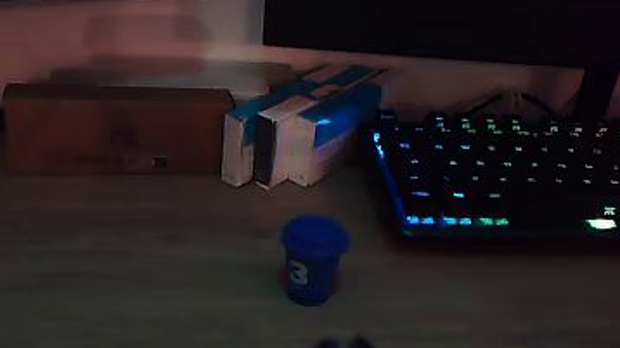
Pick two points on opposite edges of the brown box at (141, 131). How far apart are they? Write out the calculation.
True span ≈ 13.3 cm
Edges: (8, 128), (221, 133)
Apparent span = √((221 - 8)² + (133 - 128)²) = 213 px
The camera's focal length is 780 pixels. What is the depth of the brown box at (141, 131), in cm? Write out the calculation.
Depth = focal length · true span / apparent span = 780 · 13.3 / 213 = 48.7 cm
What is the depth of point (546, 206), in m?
0.486
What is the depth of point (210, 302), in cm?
40.0
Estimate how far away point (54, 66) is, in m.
0.579
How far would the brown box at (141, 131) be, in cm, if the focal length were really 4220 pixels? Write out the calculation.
Depth = focal length · true span / apparent span = 4220 · 13.3 / 213 = 263.5 cm
